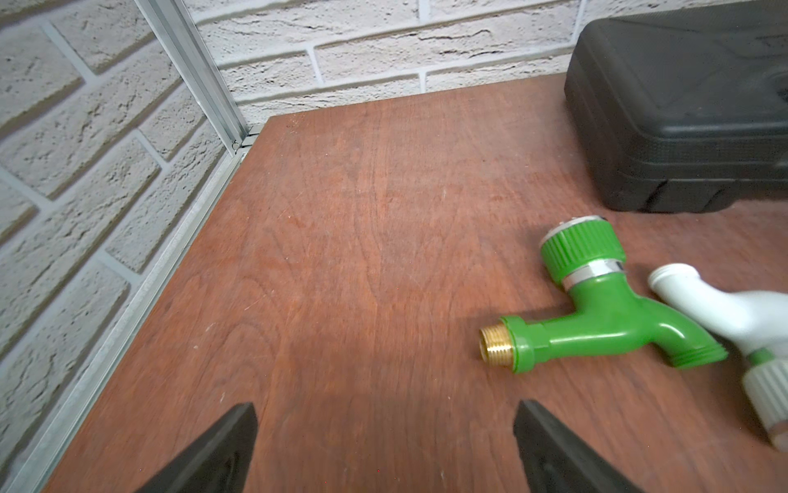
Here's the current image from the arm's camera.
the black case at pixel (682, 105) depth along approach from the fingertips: 0.125 metres
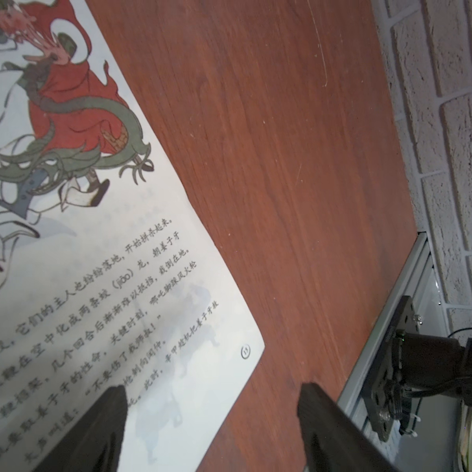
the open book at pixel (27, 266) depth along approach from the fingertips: 0.023 metres
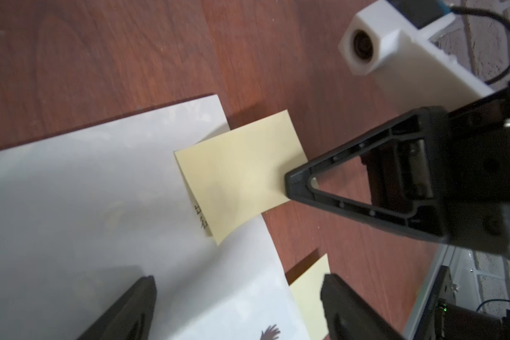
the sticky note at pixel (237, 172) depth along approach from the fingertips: 0.050 metres
